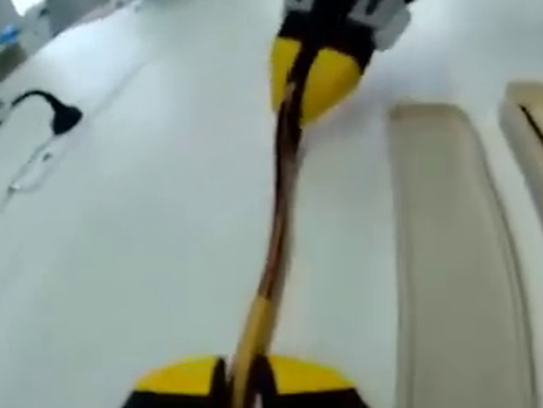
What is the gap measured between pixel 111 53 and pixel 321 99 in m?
0.412

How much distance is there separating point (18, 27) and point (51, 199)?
2832 millimetres

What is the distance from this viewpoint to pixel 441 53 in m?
0.249

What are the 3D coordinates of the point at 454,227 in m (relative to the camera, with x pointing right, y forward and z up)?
(0.084, 0.142, -0.010)

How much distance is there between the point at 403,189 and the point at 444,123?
64 millimetres

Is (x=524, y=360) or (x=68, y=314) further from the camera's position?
(x=68, y=314)

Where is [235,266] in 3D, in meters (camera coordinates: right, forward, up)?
(-0.016, 0.154, -0.028)

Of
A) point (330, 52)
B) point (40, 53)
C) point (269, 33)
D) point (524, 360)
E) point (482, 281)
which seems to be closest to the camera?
point (524, 360)

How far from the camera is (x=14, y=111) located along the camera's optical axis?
416 mm

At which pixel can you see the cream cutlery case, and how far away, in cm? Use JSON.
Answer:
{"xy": [459, 308], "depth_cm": 11.7}

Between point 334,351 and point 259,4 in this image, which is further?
point 259,4

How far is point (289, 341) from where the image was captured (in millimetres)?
125

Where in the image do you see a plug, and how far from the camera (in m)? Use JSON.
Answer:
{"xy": [68, 119], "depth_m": 0.288}

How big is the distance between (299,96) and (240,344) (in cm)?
13.3

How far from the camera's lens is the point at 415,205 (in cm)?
15.5

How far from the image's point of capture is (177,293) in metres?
0.150

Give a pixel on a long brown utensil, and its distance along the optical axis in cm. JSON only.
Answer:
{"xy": [278, 208], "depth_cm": 16.1}

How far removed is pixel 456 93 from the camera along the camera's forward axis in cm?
20.8

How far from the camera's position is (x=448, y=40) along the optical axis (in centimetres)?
26.5

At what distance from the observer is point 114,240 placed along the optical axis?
7.11 inches
